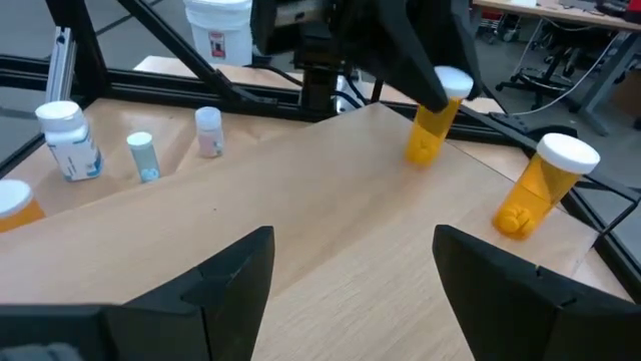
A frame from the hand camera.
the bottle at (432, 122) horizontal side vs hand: right
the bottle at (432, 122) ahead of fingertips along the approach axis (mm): 122
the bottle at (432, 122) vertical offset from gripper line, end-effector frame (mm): up 17
